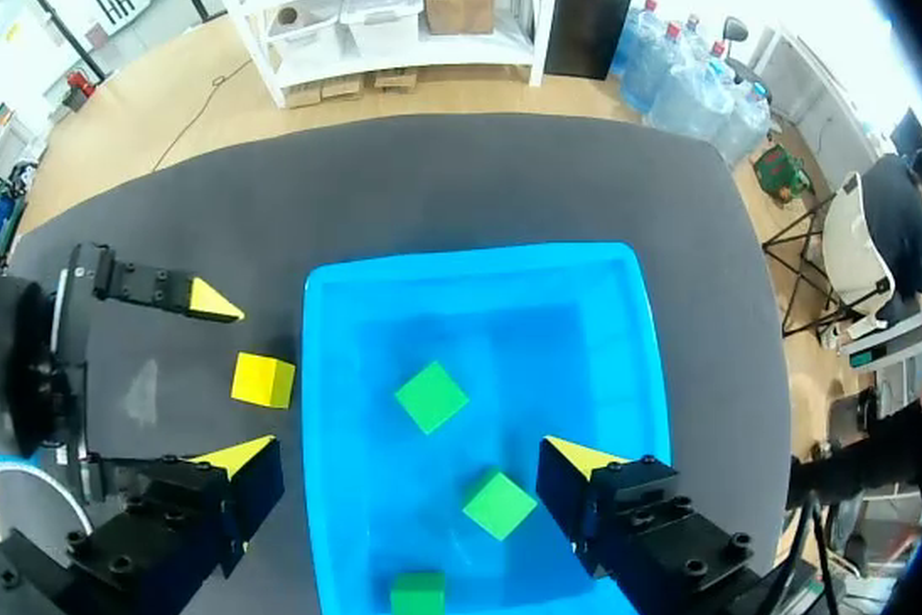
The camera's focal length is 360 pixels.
Passing an item from the spot of the yellow cube at (263, 381) to the spot of the green cube at (432, 396), which image direction does it move: left or right?
=> right
If the image were flipped only top to bottom, which side of the yellow cube at (263, 381) would the green cube at (432, 396) be on, right or left?
=> right
